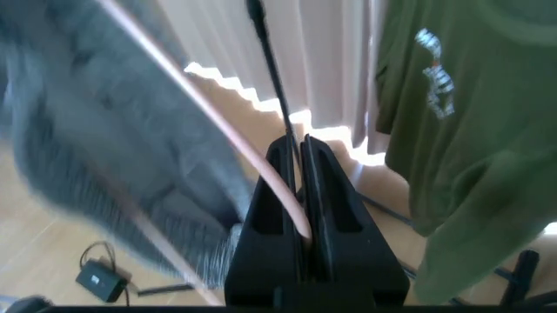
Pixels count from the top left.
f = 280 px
Tell me the distance from the camera to point (404, 218).
Answer: 95.5 cm
Range to point (476, 296)?
Answer: 81.5 cm
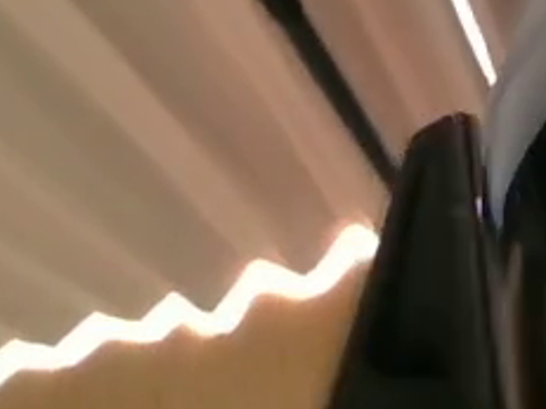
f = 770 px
Tell me the distance from the camera to point (154, 202).
Answer: 105.5 cm
Range to point (289, 8)?
Answer: 53.3 cm
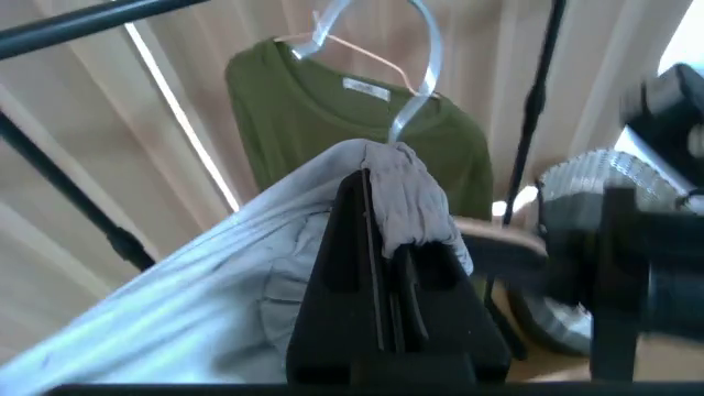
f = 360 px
Tell me the distance from the camera to point (568, 142).
Answer: 108.3 cm
Range to point (482, 57)?
Answer: 76.6 cm
